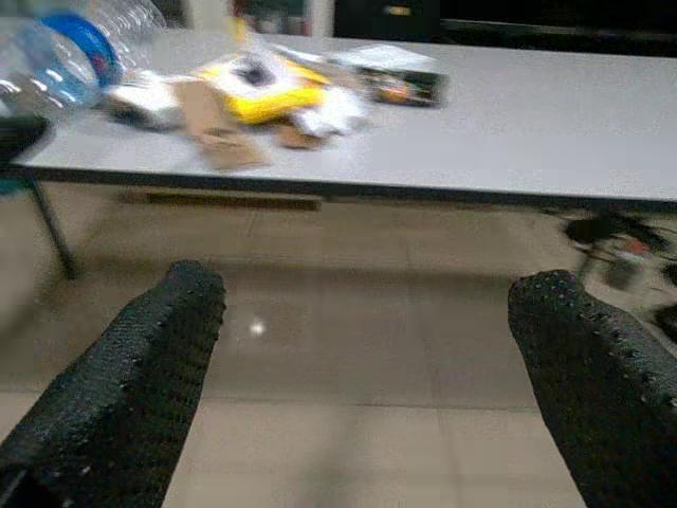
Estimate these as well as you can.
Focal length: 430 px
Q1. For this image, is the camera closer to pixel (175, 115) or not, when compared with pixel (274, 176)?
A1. no

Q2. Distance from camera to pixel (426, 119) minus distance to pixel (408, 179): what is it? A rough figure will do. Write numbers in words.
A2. thirteen centimetres

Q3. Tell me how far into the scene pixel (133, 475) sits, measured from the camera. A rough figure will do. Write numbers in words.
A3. six centimetres

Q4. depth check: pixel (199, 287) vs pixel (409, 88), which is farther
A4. pixel (409, 88)

